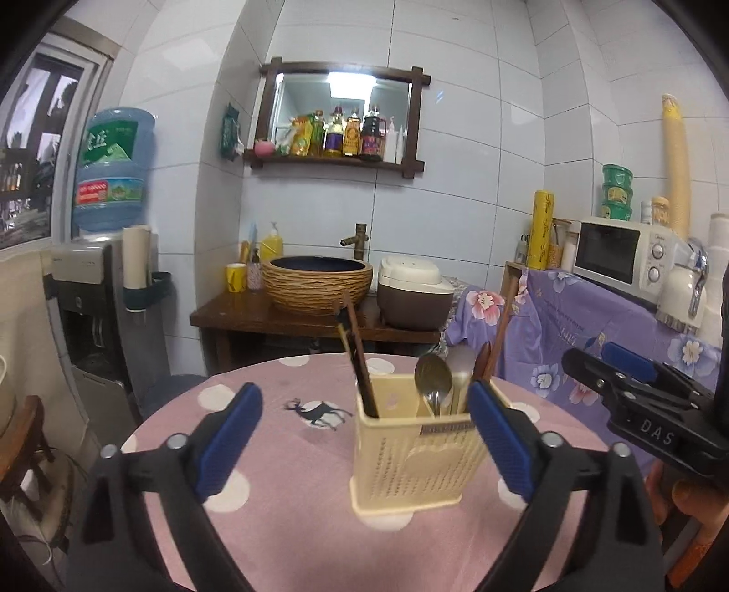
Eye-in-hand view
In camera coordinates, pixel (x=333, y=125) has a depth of 96.9 centimetres.
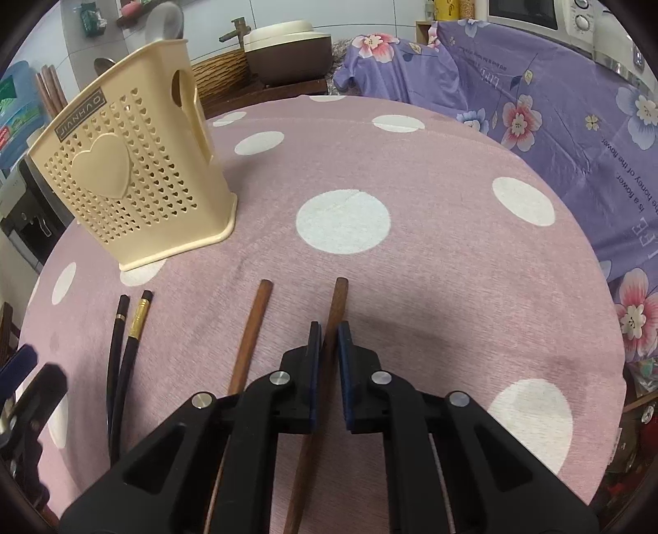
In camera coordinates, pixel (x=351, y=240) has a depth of 17.0 centimetres.
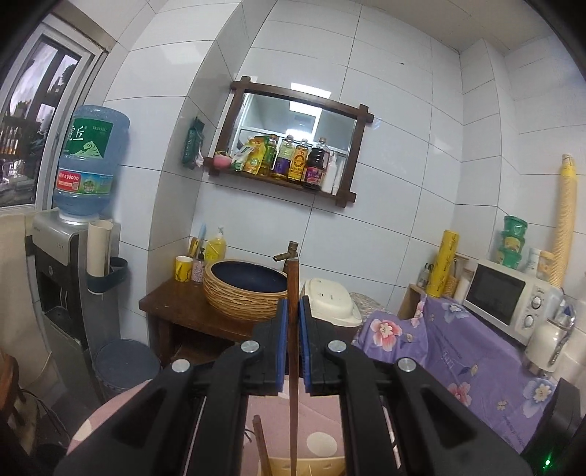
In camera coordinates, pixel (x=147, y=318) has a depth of 75.9 centimetres.
